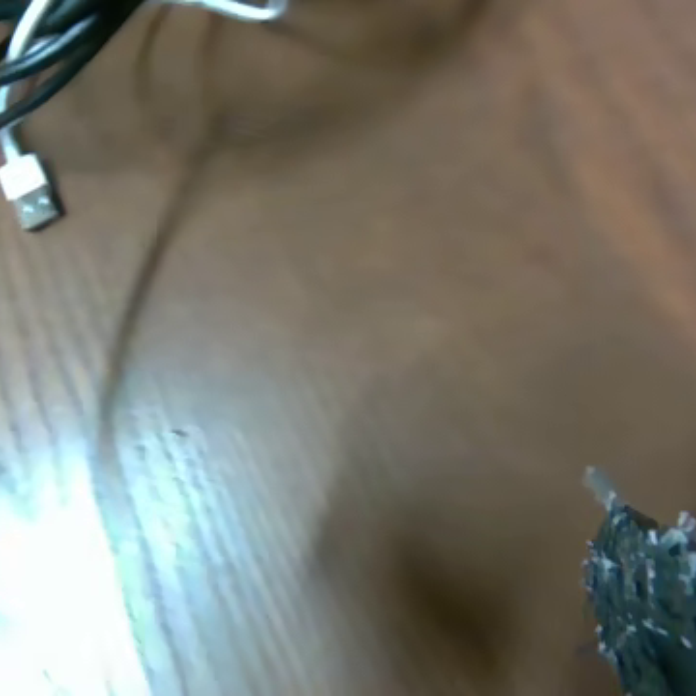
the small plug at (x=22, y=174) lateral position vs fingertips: left by 3.3 in
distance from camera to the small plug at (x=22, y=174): 8.5 in
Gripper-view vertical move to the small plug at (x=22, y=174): up
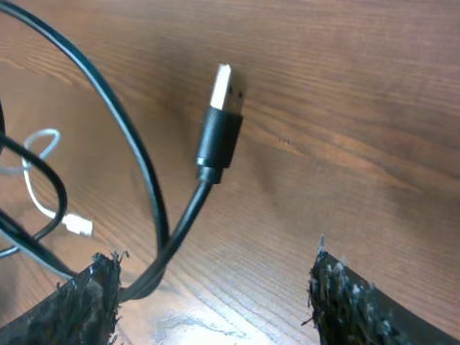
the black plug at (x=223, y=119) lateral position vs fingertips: right by 0.3 in
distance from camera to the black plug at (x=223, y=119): 6.0 in
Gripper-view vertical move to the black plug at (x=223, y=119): up
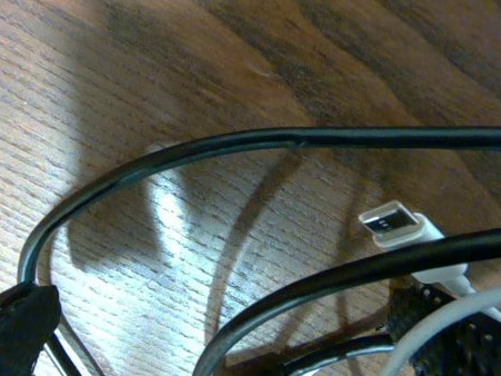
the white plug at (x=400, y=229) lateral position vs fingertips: right by 1.8 in
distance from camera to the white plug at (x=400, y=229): 3.6 in
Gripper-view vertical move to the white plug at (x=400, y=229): up
